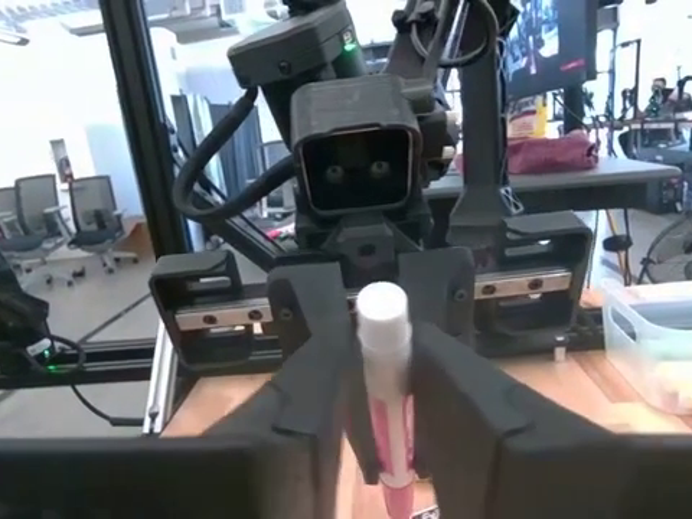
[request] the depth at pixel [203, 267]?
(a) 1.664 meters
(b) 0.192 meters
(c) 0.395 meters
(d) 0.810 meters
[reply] (b) 0.192 meters
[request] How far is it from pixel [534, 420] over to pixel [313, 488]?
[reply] 0.031 meters
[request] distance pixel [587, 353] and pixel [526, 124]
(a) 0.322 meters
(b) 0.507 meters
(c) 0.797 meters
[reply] (c) 0.797 meters
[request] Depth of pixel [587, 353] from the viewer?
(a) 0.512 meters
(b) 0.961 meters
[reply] (a) 0.512 meters
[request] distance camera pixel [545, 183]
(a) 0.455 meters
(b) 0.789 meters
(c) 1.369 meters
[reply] (b) 0.789 meters
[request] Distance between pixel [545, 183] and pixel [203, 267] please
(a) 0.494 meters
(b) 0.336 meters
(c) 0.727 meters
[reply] (c) 0.727 meters
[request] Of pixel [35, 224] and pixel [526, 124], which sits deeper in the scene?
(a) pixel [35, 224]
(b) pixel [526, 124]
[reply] (a) pixel [35, 224]
